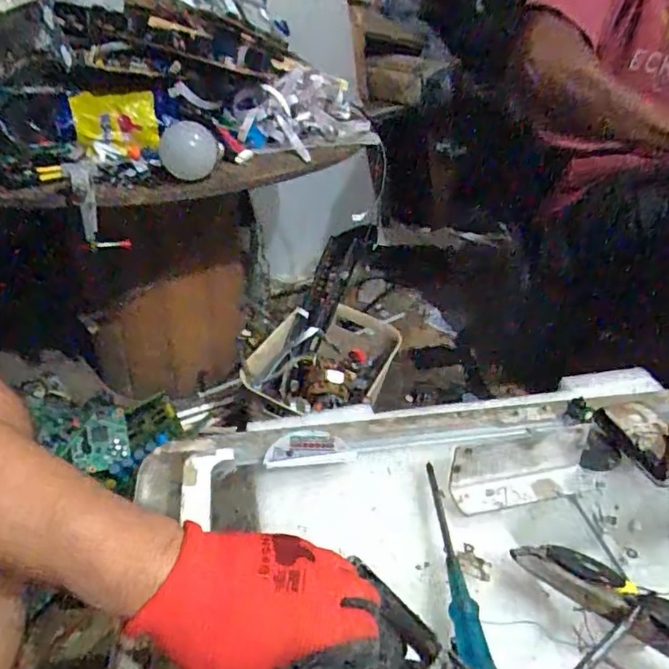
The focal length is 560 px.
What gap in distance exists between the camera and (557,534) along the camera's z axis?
47.7 centimetres

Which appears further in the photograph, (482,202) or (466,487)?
(482,202)

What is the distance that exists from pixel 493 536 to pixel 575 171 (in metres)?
0.833

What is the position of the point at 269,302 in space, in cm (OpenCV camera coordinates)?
(-15.2, -7.4, 132.0)

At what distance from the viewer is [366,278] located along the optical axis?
145.0 centimetres

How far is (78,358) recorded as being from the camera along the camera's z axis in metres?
1.042

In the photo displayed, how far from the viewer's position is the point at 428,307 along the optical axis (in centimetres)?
136.1

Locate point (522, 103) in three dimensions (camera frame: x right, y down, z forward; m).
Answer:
(0.338, -0.415, 1.012)

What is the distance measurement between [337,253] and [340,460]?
896mm

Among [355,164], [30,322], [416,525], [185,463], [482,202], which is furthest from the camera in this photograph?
[482,202]

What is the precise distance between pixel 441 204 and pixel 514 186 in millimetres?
172

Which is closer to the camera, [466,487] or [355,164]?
[466,487]

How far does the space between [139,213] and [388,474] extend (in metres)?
0.400

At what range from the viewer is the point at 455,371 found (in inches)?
46.74

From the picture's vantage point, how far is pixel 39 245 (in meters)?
0.687

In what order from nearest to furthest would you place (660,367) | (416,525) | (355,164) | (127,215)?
(416,525)
(127,215)
(660,367)
(355,164)

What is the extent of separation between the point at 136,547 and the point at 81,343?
2.582 feet

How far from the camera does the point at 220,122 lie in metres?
0.726

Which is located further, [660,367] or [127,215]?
[660,367]

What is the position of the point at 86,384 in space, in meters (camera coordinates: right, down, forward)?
(-0.465, 0.094, 1.058)

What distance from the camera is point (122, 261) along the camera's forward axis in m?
0.688

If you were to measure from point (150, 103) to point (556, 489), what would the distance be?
25.09 inches

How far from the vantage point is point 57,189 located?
24.85 inches
